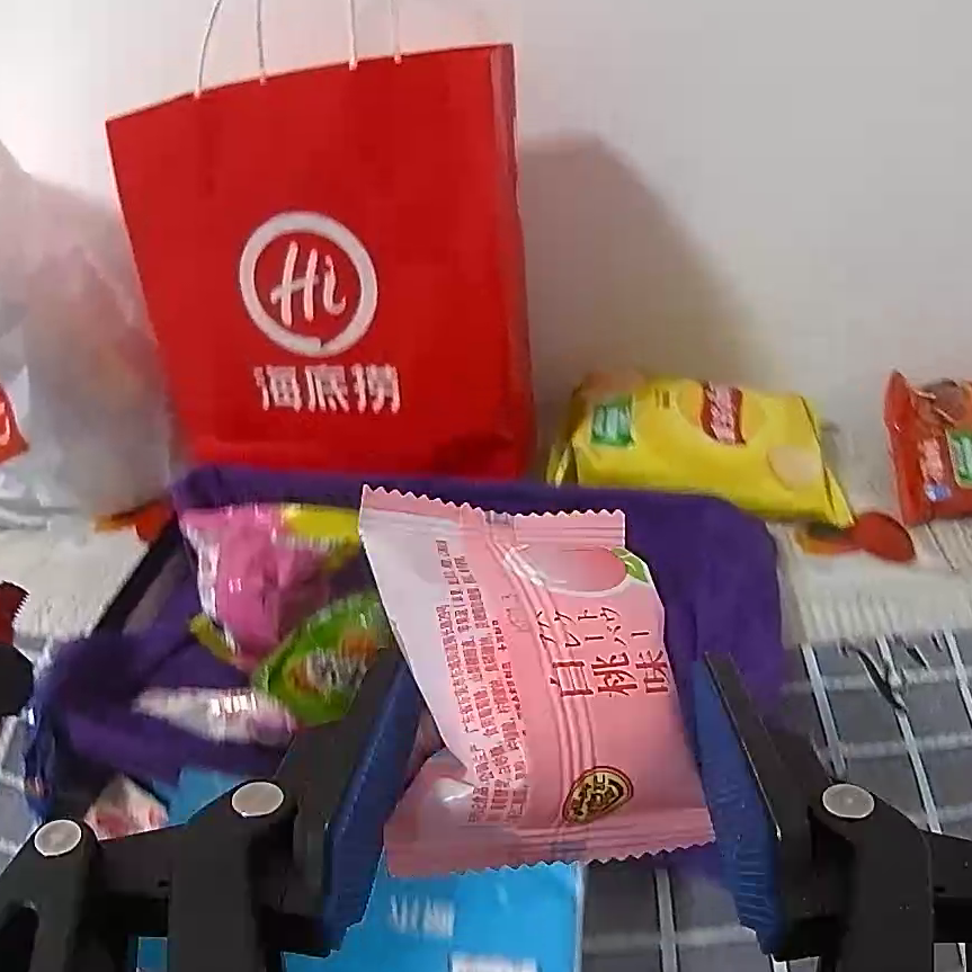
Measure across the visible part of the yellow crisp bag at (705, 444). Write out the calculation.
Actual span ≈ 16.7 cm
Opposite edges: (568, 422), (825, 463)
Apparent span = √((825 - 568)² + (463 - 422)²) = 260 px
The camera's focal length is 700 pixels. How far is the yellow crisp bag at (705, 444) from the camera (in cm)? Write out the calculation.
Distance = focal length · actual span / apparent span = 700 · 16.7 / 260 = 45.0 cm
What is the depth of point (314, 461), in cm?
42.0
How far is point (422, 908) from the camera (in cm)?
18.4
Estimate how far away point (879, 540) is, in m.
0.410
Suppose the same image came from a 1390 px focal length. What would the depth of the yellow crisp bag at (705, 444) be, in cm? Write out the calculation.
Distance = focal length · actual span / apparent span = 1390 · 16.7 / 260 = 89.3 cm
